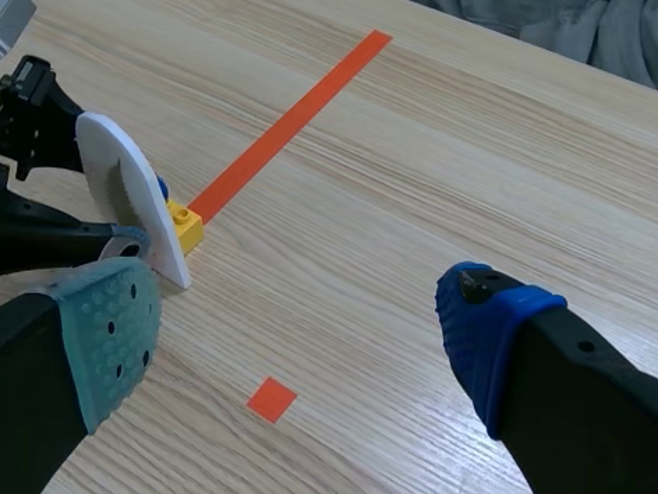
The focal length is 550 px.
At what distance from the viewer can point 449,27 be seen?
50.6 centimetres

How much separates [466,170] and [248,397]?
223 mm

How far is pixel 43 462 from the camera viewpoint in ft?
0.315

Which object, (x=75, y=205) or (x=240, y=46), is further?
(x=240, y=46)

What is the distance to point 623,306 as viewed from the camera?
330mm

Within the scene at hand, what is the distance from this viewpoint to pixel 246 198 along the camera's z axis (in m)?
0.376

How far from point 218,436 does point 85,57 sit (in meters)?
0.348

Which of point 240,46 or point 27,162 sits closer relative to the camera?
point 27,162

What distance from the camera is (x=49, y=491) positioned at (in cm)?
26.1

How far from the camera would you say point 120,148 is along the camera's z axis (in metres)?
0.261

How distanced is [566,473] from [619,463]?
0.015 m

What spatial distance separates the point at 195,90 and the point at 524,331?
0.398 metres

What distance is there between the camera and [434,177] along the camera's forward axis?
0.392m

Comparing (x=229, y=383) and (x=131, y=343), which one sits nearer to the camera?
(x=131, y=343)

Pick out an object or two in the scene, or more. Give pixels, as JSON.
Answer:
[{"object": "small yellow block", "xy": [183, 225]}]

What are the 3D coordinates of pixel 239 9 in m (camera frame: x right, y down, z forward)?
(-0.083, -0.220, 0.514)

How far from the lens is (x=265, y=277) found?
1.111 feet

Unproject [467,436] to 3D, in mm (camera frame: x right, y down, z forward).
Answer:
(73, 100, 281)
